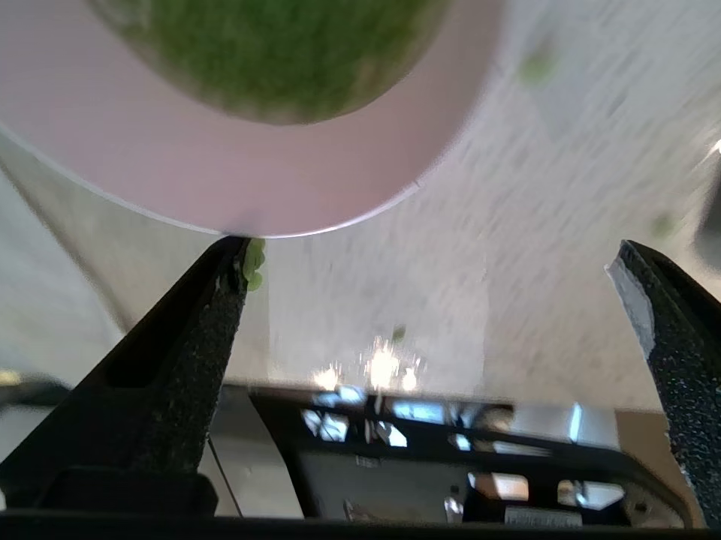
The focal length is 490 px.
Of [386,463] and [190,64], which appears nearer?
[190,64]

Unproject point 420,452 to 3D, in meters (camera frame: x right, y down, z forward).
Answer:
(0.035, 0.106, 0.279)

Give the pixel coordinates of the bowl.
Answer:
(249, 181)

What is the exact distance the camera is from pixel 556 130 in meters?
0.134

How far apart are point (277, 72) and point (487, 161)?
68 millimetres

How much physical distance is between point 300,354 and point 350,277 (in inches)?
2.61

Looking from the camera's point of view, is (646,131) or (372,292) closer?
(646,131)

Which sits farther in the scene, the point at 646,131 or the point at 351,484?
the point at 351,484

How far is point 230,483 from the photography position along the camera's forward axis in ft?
1.098

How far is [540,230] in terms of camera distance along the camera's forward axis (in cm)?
15.9

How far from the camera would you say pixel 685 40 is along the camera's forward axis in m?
0.115

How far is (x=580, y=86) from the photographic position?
0.410ft

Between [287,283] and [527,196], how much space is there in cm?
10.5

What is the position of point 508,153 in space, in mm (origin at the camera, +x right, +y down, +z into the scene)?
(45, -35, 142)

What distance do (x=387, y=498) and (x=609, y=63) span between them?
27.3 centimetres

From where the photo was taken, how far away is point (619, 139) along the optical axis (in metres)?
0.133

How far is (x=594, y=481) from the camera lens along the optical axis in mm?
249

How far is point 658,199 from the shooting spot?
0.473ft
